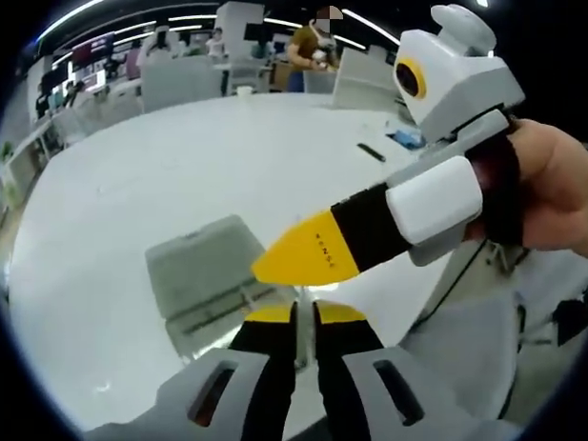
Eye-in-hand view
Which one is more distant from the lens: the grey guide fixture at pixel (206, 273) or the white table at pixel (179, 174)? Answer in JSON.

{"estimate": "white table"}

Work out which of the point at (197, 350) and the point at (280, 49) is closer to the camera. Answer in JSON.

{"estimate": "point at (197, 350)"}

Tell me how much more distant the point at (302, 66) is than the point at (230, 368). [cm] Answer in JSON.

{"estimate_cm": 108.3}

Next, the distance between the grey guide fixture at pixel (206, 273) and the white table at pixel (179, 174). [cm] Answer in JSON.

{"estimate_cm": 28.1}

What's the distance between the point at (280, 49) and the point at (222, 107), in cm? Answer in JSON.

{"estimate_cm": 404.2}

